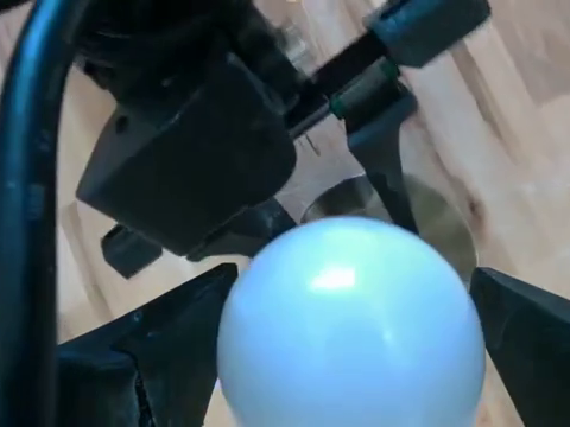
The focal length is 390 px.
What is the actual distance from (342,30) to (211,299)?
7.64 inches

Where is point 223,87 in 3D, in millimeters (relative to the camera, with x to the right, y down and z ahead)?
(-15, -30, 94)

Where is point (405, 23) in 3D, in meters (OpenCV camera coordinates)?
(0.041, -0.065, 0.129)

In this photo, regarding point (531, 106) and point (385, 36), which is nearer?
point (385, 36)

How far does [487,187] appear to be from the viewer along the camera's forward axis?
204 millimetres

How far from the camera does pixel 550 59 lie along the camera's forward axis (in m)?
0.19

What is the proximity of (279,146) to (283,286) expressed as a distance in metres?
0.04

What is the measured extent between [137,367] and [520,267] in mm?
204

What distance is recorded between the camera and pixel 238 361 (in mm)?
86

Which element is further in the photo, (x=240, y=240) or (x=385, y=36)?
(x=240, y=240)

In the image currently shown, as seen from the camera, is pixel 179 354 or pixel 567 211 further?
pixel 567 211

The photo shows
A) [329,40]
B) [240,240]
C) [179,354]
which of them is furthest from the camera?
[329,40]

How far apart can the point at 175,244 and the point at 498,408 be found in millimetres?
203

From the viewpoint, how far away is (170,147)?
93 millimetres

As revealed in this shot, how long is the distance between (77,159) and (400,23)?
24.6 cm

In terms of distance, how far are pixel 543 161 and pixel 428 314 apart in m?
0.16

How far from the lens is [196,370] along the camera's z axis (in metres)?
0.08

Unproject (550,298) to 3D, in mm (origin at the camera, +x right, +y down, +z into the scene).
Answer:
(57, 18, 78)

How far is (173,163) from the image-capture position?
3.75 inches

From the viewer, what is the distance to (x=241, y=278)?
96 mm

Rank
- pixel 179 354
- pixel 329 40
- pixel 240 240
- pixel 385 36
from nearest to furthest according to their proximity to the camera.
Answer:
pixel 179 354 → pixel 385 36 → pixel 240 240 → pixel 329 40

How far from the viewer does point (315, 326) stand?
0.08m

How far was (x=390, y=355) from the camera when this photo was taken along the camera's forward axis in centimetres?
7.7
